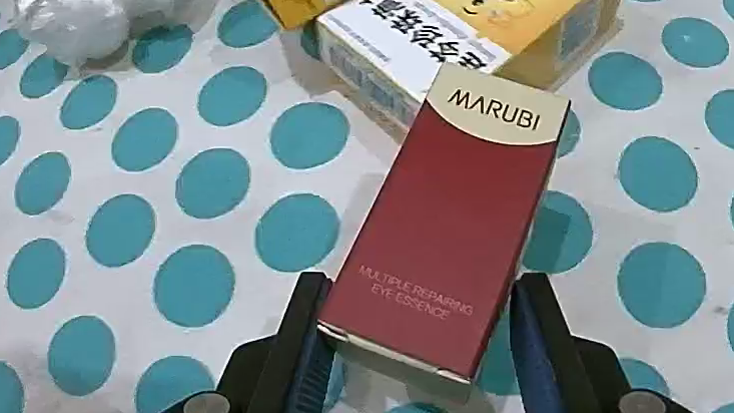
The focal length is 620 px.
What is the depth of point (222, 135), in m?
0.186
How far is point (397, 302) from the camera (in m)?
0.100
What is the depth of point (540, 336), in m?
0.092
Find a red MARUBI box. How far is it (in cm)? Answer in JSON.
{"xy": [453, 224], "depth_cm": 10.9}
